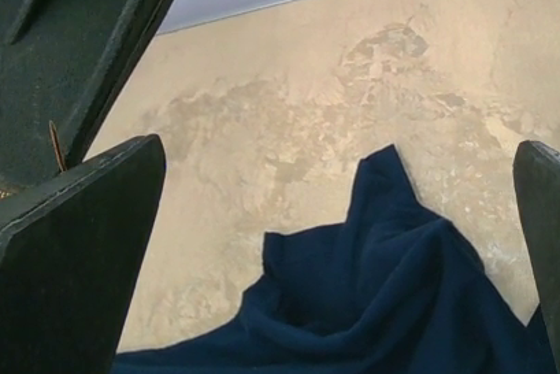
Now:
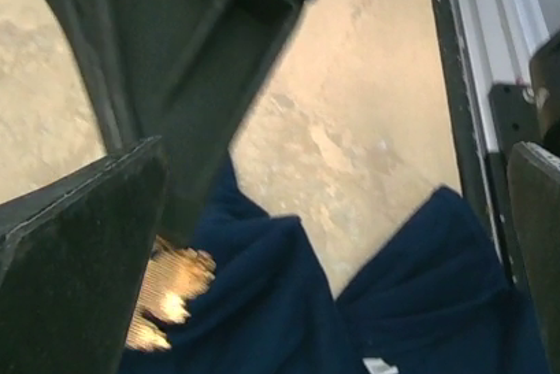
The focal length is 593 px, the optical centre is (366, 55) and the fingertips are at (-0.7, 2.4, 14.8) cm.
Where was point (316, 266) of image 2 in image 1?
[474, 271]
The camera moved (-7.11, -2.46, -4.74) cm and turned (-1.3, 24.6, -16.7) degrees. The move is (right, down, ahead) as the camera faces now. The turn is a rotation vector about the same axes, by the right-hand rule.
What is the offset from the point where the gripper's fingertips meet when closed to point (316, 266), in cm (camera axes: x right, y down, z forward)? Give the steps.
Match in image 1: (474, 271)
Lens distortion: small
Corrected for the turn = (474, 271) rotated by (1.3, -24.6, 16.7) degrees = (151, 248)
Parallax in x = 151 - 316 = -165 px
Pixels from centre = 151 - 366 = -215 px
Depth = (focal length * move right - pixels from centre * move ahead) / parallax = (593 * (-7.11) - (-215) * (-4.74)) / (-165) = (-4216.23 - 1019.1) / (-165) = -5235.33 / (-165) = 31.7 cm
Right of the camera = (x - centre x) * depth / focal length = (316 - 366) * 31.7 / 593 = -2.7 cm
Down from the camera = (y - centre y) * depth / focal length = (266 - 55) * 31.7 / 593 = 11.3 cm
Offset = (right, down, depth) - fingertips = (-2.7, 11.3, 31.7) - (-0.7, 2.4, 14.8) = (-2.0, 8.9, 16.9) cm
If I closed now, would that point be between the fingertips? no
